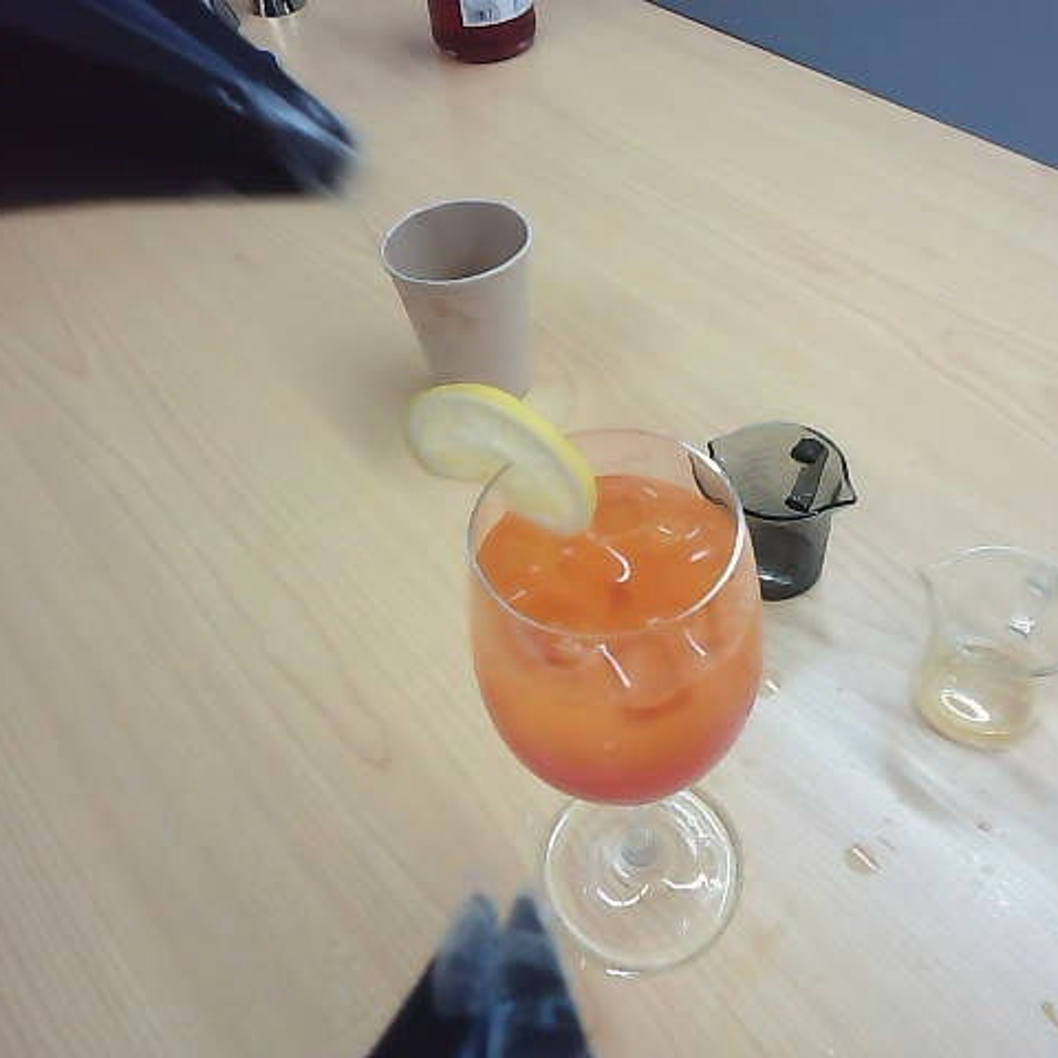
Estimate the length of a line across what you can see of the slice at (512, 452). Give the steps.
Physical size ≈ 4.8 cm
Edges: (411, 404), (595, 493)
Apparent size = √((595 − 411)² + (493 − 404)²) = 204 px
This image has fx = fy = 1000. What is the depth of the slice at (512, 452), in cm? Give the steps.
Distance = focal length × physical size / apparent size = 1000 × 4.8 / 204 = 23.5 cm
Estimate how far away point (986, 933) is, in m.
0.359
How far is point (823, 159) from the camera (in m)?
0.705
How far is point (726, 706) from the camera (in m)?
0.237
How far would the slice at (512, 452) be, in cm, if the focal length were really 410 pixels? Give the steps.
Distance = focal length × physical size / apparent size = 410 × 4.8 / 204 = 9.6 cm
